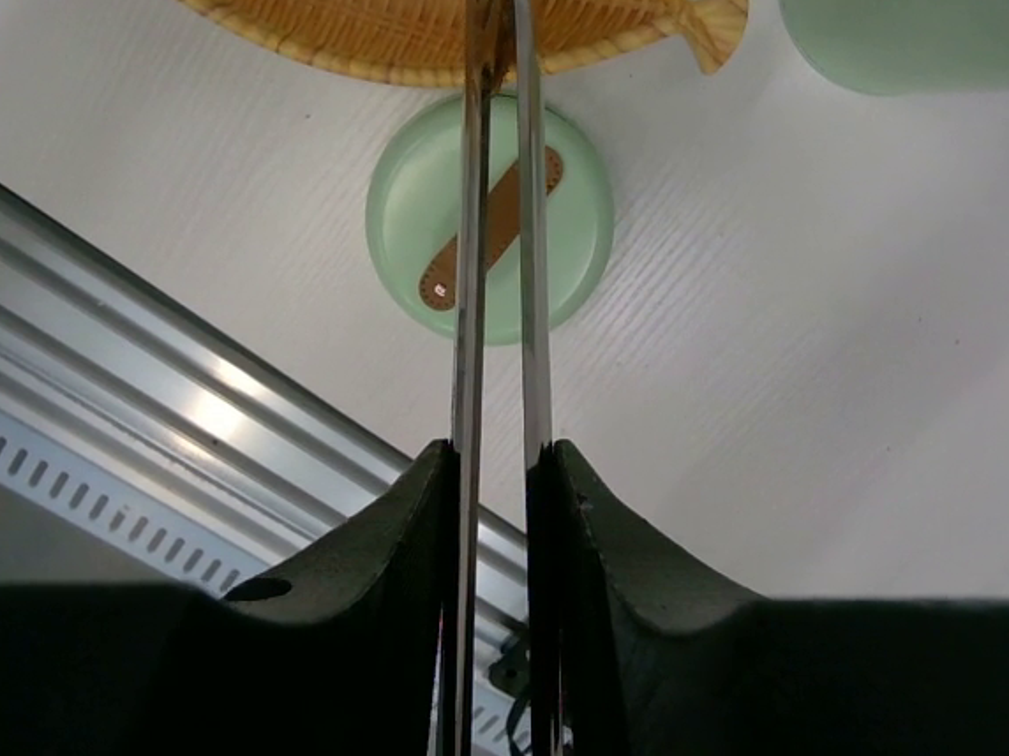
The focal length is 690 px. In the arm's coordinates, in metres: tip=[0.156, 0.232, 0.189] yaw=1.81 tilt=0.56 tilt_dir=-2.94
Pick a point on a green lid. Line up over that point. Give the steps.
Green lid: pixel (417, 180)
Where the gripper would land: (495, 289)
Gap right in the picture ≈ -0.032 m
Gap up in the picture ≈ 0.046 m
Picture right, in the arm's axes = (cos(yaw), sin(yaw)) = (cos(1.81), sin(1.81)) = (-0.237, 0.972)
Picture up, in the arm's axes = (-sin(yaw), cos(yaw)) = (-0.972, -0.237)
Move = gap right × picture right + gap up × picture up = -0.032 × (-0.237, 0.972) + 0.046 × (-0.972, -0.237) = (-0.037, -0.042) m
Goal = tip + move = (0.156, 0.232) + (-0.037, -0.042) = (0.119, 0.190) m
Length of the move = √((-0.037)² + (-0.042)²) = 0.056 m
Lined up to begin with (within 0.02 m)? 0.056 ≥ 0.02, so no
